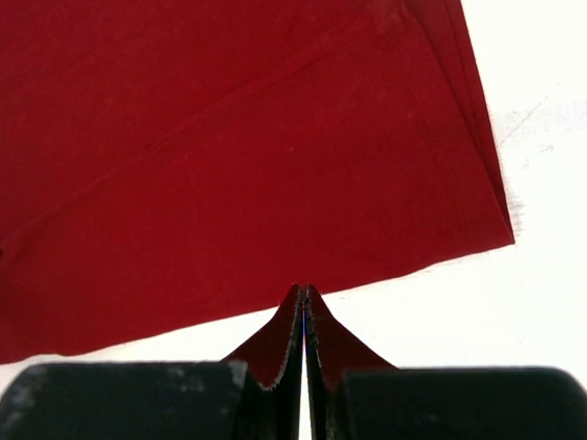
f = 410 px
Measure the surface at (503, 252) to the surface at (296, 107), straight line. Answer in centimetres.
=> 16.0
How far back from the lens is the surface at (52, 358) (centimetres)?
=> 41.7
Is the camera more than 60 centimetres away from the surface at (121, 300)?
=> No
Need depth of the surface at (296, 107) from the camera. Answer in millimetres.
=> 267
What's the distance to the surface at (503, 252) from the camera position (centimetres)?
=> 24.9
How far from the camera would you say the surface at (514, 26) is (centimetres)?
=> 21.8
